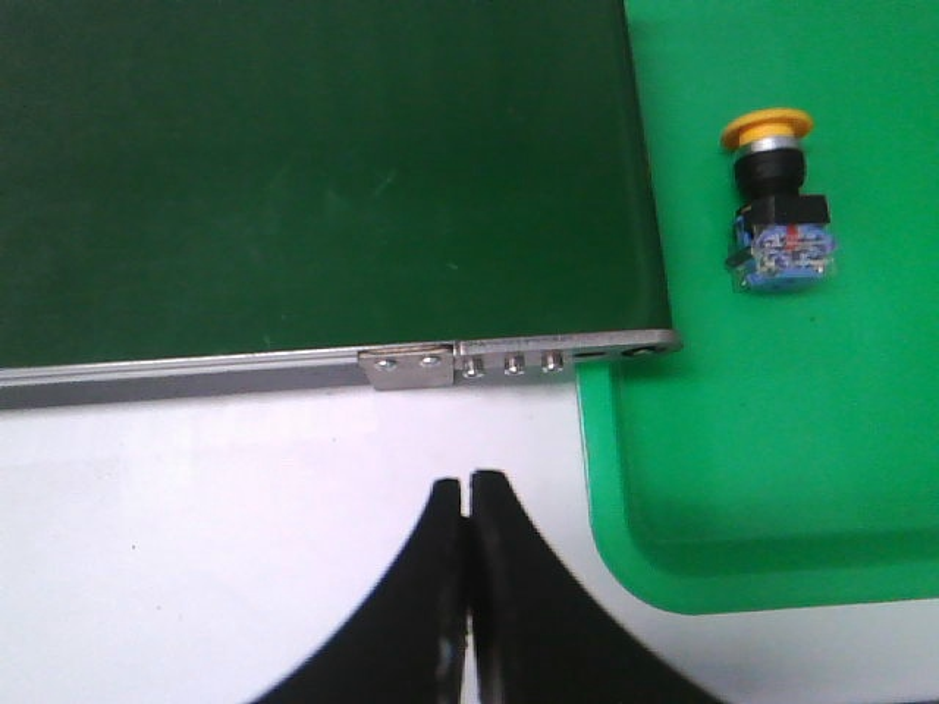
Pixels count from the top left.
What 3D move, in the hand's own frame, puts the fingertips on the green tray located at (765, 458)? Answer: Move 0.123m to the right, 0.086m down and 0.173m forward.
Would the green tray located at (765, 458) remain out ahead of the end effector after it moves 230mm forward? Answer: no
